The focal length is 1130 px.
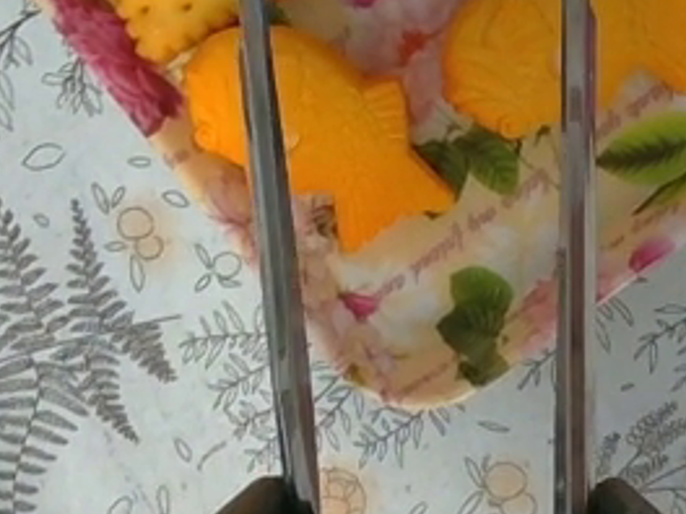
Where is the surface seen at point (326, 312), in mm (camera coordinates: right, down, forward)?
(-3, 13, 260)

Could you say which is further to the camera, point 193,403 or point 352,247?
point 193,403

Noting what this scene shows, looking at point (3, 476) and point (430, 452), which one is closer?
point (430, 452)

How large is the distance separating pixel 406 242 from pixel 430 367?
0.097ft

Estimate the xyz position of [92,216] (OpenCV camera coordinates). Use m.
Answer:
(-0.060, -0.009, 0.280)

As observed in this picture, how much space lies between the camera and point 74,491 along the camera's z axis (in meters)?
0.291

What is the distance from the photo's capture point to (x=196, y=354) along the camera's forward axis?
0.280 m

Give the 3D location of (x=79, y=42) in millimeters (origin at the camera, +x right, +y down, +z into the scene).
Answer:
(-56, -46, 255)

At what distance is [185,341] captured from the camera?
0.918 ft

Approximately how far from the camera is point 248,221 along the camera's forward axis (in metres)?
0.258

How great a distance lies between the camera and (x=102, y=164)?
0.910 feet

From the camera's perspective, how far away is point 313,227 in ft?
0.874

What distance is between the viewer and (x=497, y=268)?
26.0cm

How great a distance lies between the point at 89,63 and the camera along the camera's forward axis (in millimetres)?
256

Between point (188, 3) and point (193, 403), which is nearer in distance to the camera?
point (188, 3)

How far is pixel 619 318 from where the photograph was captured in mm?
260

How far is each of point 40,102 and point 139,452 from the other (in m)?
0.088

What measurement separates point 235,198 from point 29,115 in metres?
0.057

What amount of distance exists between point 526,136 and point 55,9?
106mm

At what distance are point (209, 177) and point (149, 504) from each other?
89 millimetres

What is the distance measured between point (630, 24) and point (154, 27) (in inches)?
4.07
